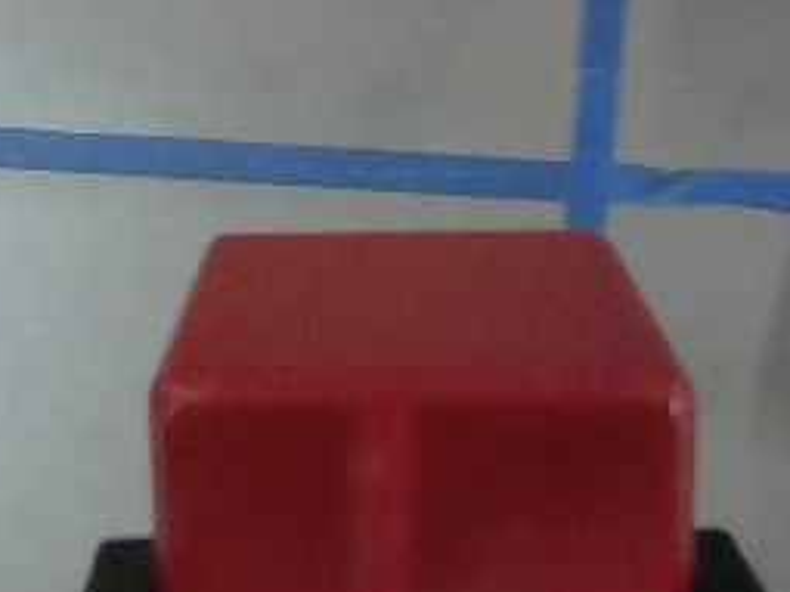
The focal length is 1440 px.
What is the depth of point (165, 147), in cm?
33.3
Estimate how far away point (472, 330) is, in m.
0.145
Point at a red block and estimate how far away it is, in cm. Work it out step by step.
Location: (425, 432)
Opposite edges: (159, 534), (689, 534)
Apparent size = 689 − 159 = 530 px
True size ≈ 5.0 cm
Distance from the camera = focal length × true size / apparent size = 1440 × 5.0 / 530 = 13.6 cm
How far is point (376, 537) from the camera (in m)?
0.135
